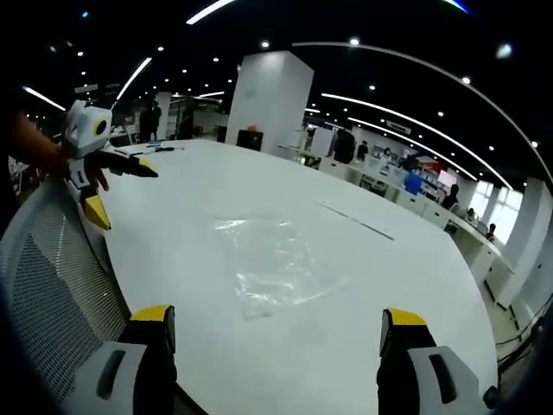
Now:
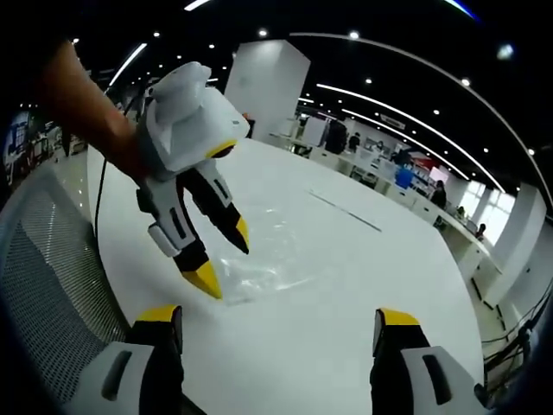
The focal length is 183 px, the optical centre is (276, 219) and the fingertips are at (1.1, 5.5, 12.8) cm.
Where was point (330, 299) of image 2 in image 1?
[344, 310]
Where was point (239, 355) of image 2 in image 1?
[257, 366]
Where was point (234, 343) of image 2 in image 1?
[252, 355]
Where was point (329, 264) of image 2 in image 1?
[343, 275]
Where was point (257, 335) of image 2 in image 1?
[274, 347]
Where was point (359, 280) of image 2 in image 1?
[372, 289]
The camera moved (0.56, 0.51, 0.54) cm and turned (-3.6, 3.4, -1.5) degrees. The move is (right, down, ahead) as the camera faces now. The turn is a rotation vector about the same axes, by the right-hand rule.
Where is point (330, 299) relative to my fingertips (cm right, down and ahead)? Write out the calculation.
In image 1: (344, 310)
Lens distortion: too large to triangulate
Depth ≈ 24.1 cm
Right of the camera ≈ 7.9 cm
Down from the camera ≈ 11.7 cm
Offset = (right, down, depth) − fingertips = (7.9, 11.7, 24.1) − (1.1, 5.5, 12.8) = (6.8, 6.2, 11.3) cm
Between the fingers? no
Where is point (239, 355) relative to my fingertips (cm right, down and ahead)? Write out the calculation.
In image 1: (257, 366)
Lens distortion: too large to triangulate
Depth ≈ 14.3 cm
Right of the camera ≈ -3.7 cm
Down from the camera ≈ 13.7 cm
Offset = (right, down, depth) − fingertips = (-3.7, 13.7, 14.3) − (1.1, 5.5, 12.8) = (-4.8, 8.2, 1.5) cm
Between the fingers? no
